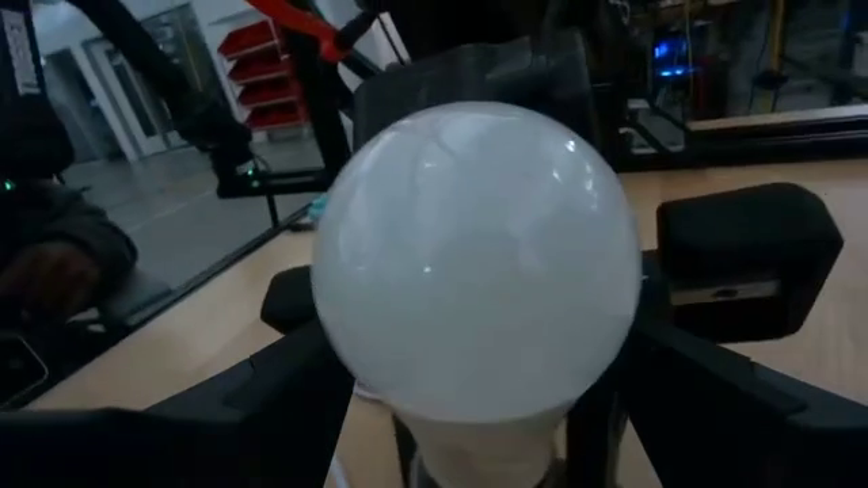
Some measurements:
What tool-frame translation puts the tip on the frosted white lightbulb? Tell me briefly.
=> Looks like 0.5 cm left, 3.0 cm up and 3.7 cm back.
